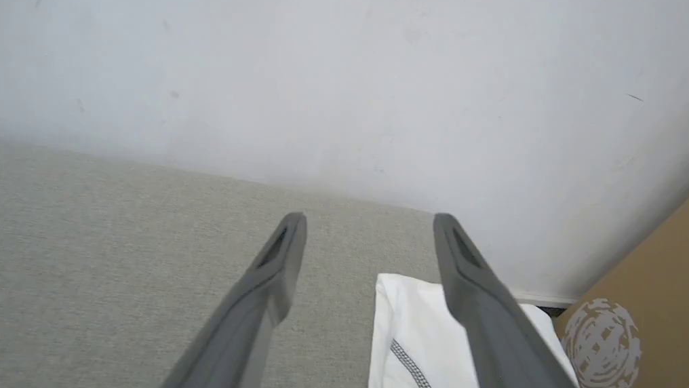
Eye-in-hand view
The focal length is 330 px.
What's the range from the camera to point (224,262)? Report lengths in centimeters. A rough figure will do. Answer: I'd say 31 centimetres.
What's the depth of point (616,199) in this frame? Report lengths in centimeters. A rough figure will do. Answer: The camera is 60 centimetres from point (616,199).
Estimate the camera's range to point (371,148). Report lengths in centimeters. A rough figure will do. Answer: The camera is 52 centimetres from point (371,148).
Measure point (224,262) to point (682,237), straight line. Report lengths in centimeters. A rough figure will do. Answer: Looks like 74 centimetres.
